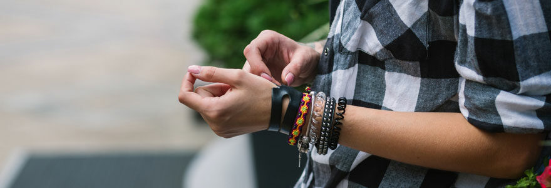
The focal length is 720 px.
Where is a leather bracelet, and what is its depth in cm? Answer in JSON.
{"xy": [278, 106], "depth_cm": 76.7}
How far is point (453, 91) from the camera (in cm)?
77.2
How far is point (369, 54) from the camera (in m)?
0.826
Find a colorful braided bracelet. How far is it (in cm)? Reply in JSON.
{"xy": [300, 119], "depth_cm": 77.2}
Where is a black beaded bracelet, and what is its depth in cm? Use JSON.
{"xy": [326, 126], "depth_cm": 77.0}
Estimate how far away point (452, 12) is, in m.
0.739
